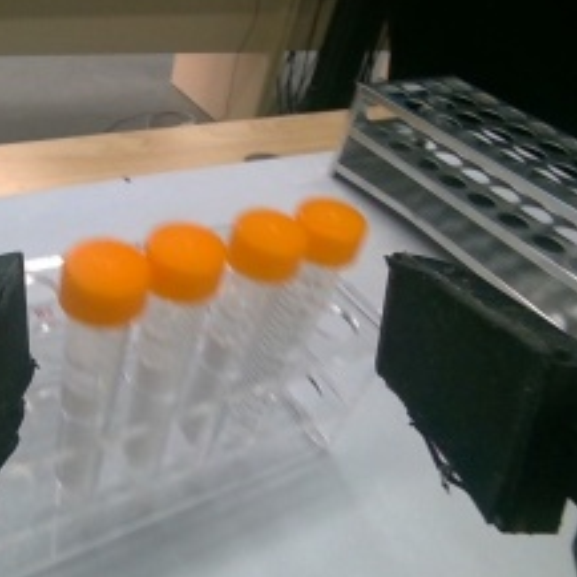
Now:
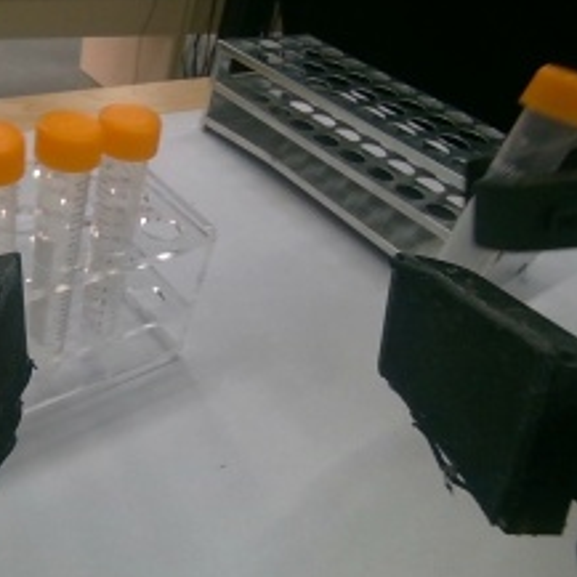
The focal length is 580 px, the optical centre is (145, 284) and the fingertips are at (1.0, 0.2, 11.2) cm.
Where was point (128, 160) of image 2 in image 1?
[323, 266]
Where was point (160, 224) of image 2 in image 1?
[328, 316]
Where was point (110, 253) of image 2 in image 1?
[280, 354]
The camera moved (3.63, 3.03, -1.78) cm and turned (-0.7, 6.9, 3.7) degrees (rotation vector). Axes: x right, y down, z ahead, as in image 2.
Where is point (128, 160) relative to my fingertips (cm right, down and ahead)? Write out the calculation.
Match in image 1: (323, 266)
Lens distortion: small
With the camera's turn undone = (323, 266) rotated by (0.7, -6.9, -3.7) degrees = (247, 251)
Disparity in x = 247 - 128 = 119 px
Pixels from centre = 247 - 145 = 102 px
Depth = (focal length * move right - pixels from centre * move ahead) / disparity = (580 * 3.63 - 102 * (-1.78)) / 119 = (2105.4 - (-181.56)) / 119 = 2286.96 / 119 = 19.2 cm
Right of the camera = (x - centre x) * depth / focal length = (128 - 145) * 19.2 / 580 = -0.6 cm
Down from the camera = (y - centre y) * depth / focal length = (160 - 284) * 19.2 / 580 = -4.1 cm
Offset = (right, down, depth) - fingertips = (-0.6, -4.1, 19.2) - (1.0, 0.2, 11.2) = (-1.6, -4.3, 8.0) cm
Would the fingertips close on that exact spot? no
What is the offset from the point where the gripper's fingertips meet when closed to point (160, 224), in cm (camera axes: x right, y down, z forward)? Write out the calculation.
Match in image 1: (328, 316)
Lens distortion: small
With the camera's turn undone = (328, 316) rotated by (0.7, -6.9, -3.7) degrees = (255, 299)
Disparity in x = 255 - 160 = 95 px
Pixels from centre = 255 - 145 = 110 px
Depth = (focal length * move right - pixels from centre * move ahead) / disparity = (580 * 3.63 - 110 * (-1.78)) / 95 = (2105.4 - (-195.8)) / 95 = 2301.2 / 95 = 24.2 cm
Right of the camera = (x - centre x) * depth / focal length = (160 - 145) * 24.2 / 580 = 0.6 cm
Down from the camera = (y - centre y) * depth / focal length = (224 - 284) * 24.2 / 580 = -2.5 cm
Offset = (right, down, depth) - fingertips = (0.6, -2.5, 24.2) - (1.0, 0.2, 11.2) = (-0.4, -2.7, 13.0) cm
Would the fingertips close on that exact spot? no
